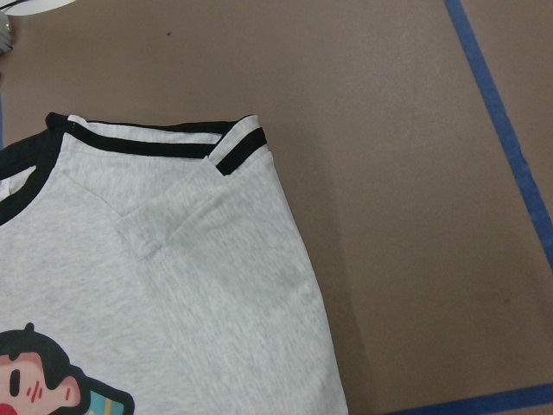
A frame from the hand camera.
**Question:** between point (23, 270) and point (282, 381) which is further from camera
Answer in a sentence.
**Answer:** Point (23, 270) is further away.

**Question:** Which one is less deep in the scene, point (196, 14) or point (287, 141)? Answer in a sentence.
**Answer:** That's point (287, 141).

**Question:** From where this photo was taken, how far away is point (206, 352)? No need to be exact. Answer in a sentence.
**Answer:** I'd estimate 11 inches.

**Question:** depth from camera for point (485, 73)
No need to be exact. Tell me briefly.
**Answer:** 11 inches from the camera.

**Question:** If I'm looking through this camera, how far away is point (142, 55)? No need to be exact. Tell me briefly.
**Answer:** About 14 inches.

